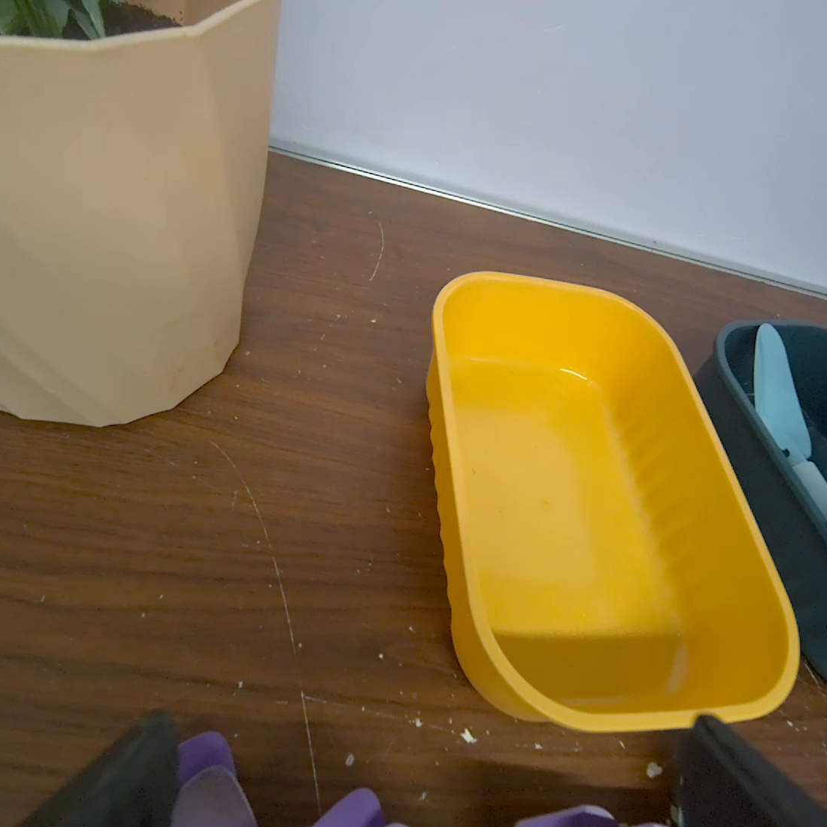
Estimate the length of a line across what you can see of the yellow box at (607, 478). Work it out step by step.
Physical size ≈ 24.6 cm
Endpoints: (586, 287), (635, 730)
Apparent size = √((635 − 586)² + (730 − 287)²) = 446 px
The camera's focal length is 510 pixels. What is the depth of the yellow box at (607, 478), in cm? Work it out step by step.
Distance = focal length × physical size / apparent size = 510 × 24.6 / 446 = 28.1 cm
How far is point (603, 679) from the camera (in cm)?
26.7
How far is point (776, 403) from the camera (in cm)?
35.3
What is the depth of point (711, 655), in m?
0.272
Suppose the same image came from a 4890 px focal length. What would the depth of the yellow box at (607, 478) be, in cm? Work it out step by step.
Distance = focal length × physical size / apparent size = 4890 × 24.6 / 446 = 269.7 cm
